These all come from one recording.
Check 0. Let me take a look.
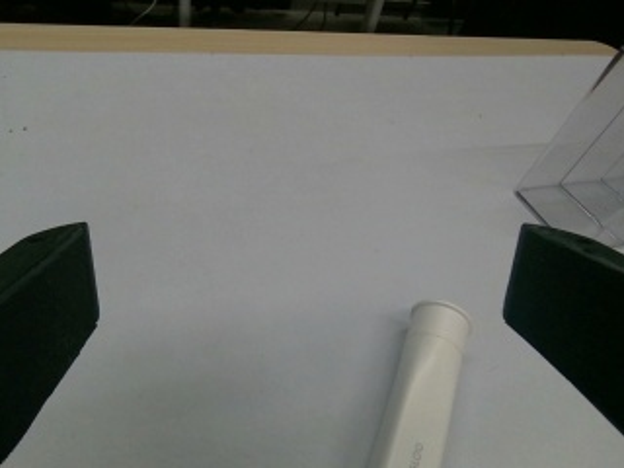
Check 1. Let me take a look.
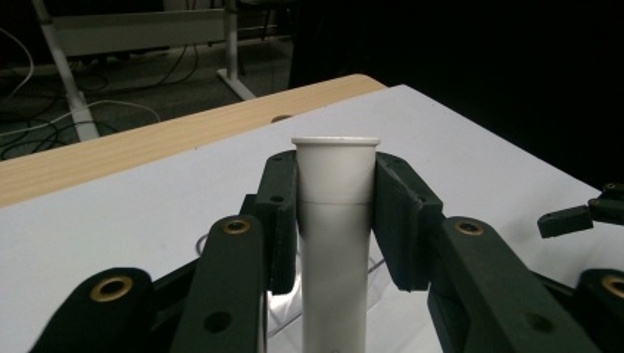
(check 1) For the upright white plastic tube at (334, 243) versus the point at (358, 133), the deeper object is the point at (358, 133).
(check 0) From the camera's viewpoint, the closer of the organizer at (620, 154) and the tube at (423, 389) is the tube.
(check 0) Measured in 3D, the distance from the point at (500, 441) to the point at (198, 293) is 143 millimeters.
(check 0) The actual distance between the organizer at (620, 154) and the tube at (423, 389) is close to 196 millimeters.
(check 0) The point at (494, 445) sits 178 millimeters from the camera.
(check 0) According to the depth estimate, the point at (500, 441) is 180 millimeters from the camera.
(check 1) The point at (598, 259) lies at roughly 329 millimeters from the camera.
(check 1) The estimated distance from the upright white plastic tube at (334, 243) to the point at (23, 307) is 249 millimeters.
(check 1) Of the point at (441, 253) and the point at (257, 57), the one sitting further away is the point at (257, 57).
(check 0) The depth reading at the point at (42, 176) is 222 millimeters.
